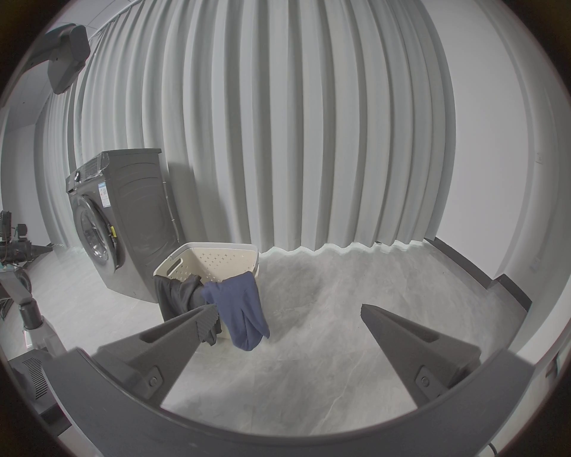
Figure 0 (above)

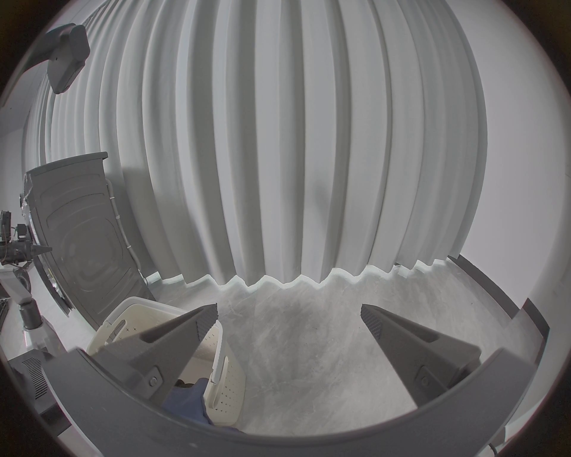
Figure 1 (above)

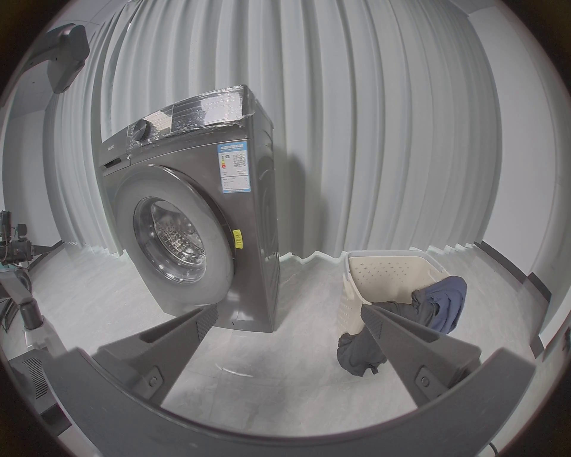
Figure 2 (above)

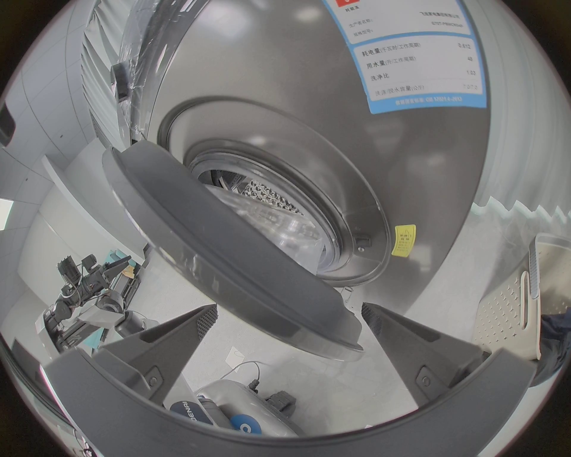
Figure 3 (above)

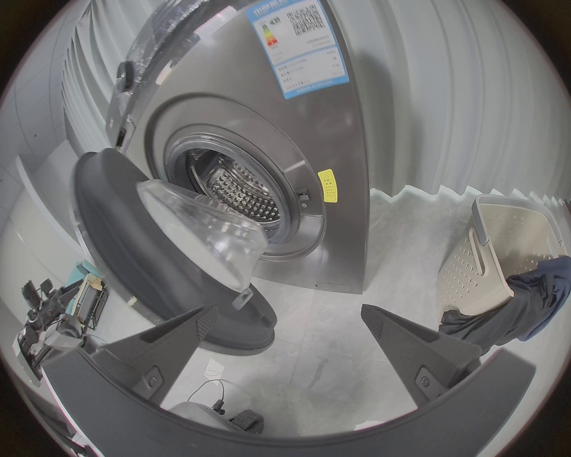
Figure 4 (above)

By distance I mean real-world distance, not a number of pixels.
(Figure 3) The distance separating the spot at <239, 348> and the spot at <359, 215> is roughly 79.6cm.
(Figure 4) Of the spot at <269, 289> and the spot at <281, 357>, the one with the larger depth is the spot at <269, 289>.
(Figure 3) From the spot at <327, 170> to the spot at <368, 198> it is 4.1cm.
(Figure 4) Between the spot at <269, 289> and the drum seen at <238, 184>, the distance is 49.3cm.
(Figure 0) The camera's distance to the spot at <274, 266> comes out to 106.2cm.
